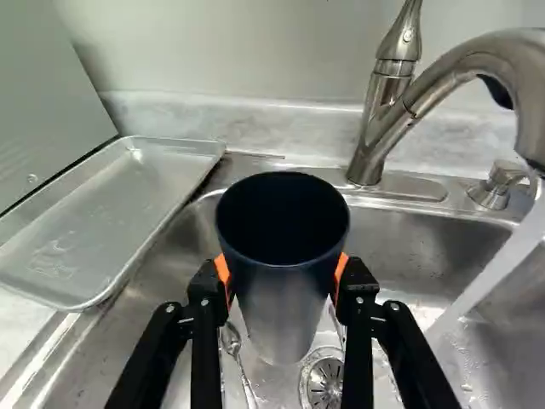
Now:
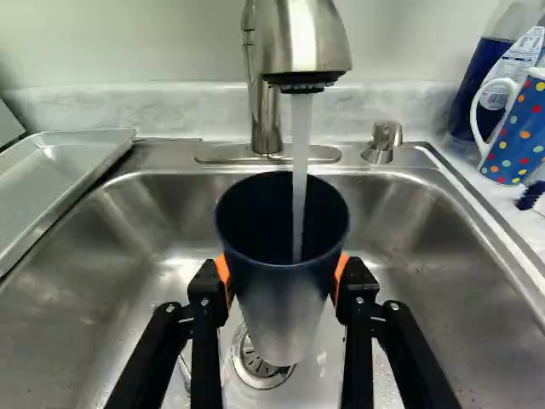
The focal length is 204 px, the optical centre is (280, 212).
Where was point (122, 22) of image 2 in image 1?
[232, 36]
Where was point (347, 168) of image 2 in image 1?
[455, 210]
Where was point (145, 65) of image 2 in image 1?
[245, 80]
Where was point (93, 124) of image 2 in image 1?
[182, 133]
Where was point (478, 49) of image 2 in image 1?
out of view
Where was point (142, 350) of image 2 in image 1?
on the gripper
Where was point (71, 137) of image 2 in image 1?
[161, 144]
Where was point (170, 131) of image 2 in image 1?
[255, 146]
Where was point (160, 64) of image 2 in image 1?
[260, 81]
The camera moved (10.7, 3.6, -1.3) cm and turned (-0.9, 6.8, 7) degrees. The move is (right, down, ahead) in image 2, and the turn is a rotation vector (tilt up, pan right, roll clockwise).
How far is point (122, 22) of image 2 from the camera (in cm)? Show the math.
Match in image 1: (232, 36)
Lens distortion: too large to triangulate
Estimated depth ≈ 31.2 cm
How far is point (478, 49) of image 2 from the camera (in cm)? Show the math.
Match in image 1: out of view, so can't triangulate
Estimated depth ≈ 28.9 cm
